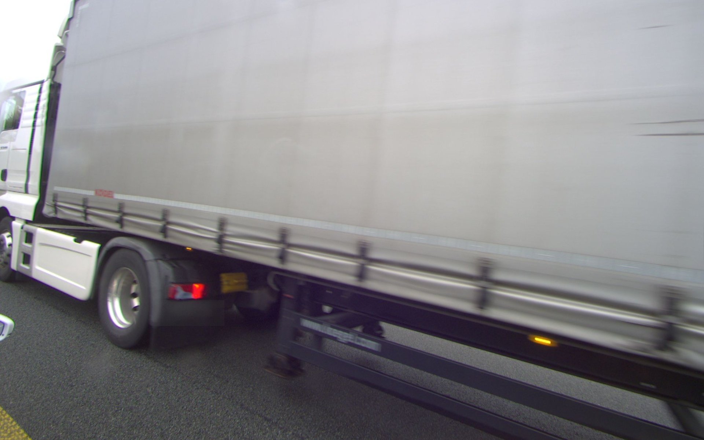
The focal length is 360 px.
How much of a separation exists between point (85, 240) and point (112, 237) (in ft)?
1.20

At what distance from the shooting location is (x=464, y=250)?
1894 mm

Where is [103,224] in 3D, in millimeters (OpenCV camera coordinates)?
(-2689, -51, 3900)

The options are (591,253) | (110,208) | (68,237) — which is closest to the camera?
(591,253)

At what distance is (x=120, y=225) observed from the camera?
3.76 m

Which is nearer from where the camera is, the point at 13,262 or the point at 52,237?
the point at 52,237

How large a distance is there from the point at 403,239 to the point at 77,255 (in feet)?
13.6

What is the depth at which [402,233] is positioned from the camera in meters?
2.04

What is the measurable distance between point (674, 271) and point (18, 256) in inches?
290

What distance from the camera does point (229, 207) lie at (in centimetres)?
276

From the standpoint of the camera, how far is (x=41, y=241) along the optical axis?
4659 millimetres

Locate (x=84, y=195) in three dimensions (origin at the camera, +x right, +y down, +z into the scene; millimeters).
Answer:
(-3066, -381, 4122)

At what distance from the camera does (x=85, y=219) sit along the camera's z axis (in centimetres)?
415

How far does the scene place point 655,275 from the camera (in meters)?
1.46

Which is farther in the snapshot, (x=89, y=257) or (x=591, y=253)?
(x=89, y=257)

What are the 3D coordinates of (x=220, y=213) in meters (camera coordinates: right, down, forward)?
(-1.03, -0.13, 2.80)

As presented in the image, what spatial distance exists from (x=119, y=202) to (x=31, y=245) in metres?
2.36

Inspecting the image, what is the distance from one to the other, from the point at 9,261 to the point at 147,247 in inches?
93.1

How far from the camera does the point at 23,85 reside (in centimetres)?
565

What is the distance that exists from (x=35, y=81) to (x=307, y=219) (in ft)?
19.0

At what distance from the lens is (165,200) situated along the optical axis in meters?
3.33

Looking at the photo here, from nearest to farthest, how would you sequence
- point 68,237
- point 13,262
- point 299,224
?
1. point 299,224
2. point 68,237
3. point 13,262

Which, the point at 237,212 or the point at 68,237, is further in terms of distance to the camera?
the point at 68,237
